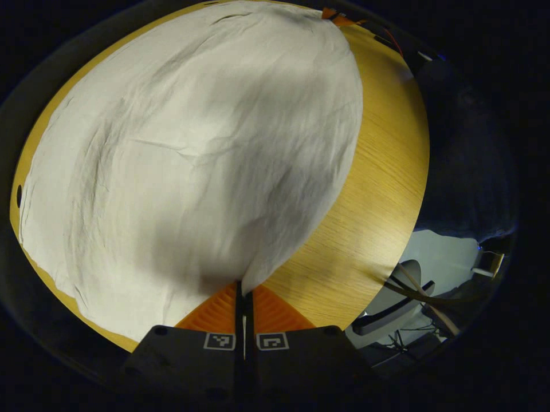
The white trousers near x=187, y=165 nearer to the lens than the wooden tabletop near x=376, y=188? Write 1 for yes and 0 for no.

1

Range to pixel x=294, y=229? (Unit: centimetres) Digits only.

14.7

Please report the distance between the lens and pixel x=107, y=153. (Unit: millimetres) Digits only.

119

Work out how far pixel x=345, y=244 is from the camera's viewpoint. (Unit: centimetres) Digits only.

15.4

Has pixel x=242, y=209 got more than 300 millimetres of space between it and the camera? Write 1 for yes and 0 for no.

0

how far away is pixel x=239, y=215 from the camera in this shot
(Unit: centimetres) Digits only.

14.0

